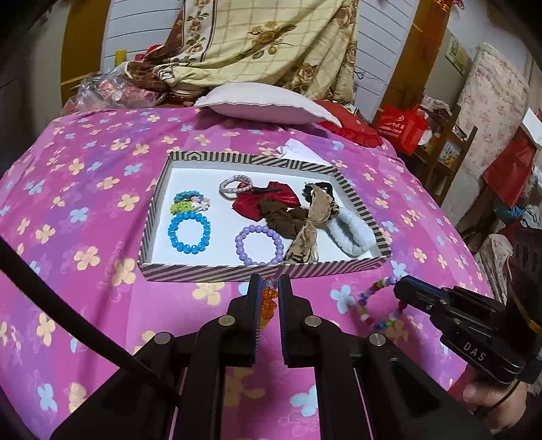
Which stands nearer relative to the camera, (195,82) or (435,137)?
(195,82)

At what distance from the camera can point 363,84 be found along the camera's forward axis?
99.9 centimetres

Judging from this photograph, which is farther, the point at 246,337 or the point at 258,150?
the point at 258,150

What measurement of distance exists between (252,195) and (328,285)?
172mm

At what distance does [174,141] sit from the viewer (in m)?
0.414

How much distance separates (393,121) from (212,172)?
1311 mm

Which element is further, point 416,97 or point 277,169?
point 416,97

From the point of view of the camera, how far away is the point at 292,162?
15.20 inches

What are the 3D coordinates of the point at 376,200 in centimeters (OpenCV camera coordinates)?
(24.7, -6.2, 44.5)

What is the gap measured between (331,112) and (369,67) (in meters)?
0.673

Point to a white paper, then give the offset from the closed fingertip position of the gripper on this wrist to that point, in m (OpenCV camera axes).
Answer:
(301, 151), offset (0.076, -0.222, 0.354)

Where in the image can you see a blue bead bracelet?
(189, 234)

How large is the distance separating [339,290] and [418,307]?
12.7 centimetres

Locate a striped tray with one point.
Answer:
(261,271)

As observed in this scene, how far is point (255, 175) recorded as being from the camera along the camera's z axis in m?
0.376

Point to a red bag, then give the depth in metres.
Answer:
(400, 129), 1.012 metres

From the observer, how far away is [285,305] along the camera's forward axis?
9.2 cm

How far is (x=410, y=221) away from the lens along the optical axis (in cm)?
43.3

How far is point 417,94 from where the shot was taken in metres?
0.956

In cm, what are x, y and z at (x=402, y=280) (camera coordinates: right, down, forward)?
(11.6, 4.7, 15.4)

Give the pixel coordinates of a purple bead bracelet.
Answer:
(259, 244)

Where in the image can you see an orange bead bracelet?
(268, 301)

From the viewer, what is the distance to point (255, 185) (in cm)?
35.8
